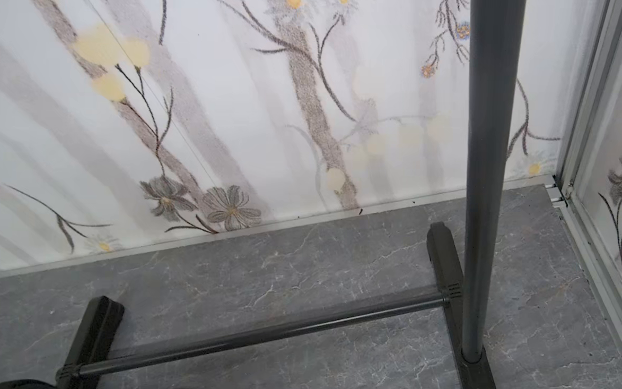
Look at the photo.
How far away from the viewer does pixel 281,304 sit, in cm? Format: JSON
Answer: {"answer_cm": 57.0}
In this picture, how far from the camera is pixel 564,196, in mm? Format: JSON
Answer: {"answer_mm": 521}
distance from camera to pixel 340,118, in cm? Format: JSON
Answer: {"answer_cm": 56.2}
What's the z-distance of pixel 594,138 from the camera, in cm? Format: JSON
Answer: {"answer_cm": 46.0}
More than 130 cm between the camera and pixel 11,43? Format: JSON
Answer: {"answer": false}
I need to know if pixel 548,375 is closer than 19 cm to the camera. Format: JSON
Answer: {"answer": false}
